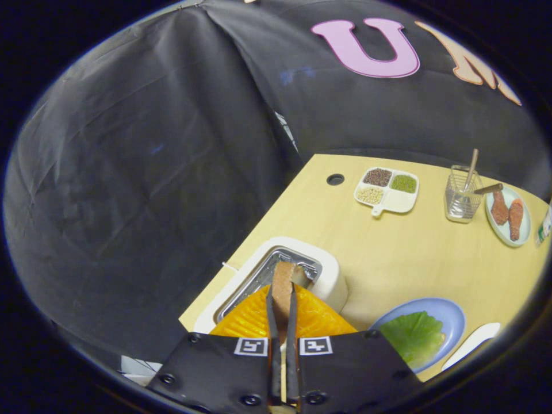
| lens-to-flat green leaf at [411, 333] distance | 16.3 cm |
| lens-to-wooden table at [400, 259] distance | 30.0 cm |
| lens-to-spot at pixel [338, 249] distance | 37.5 cm |
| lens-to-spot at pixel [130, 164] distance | 43.1 cm |
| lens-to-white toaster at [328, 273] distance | 17.9 cm |
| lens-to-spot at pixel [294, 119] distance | 64.4 cm |
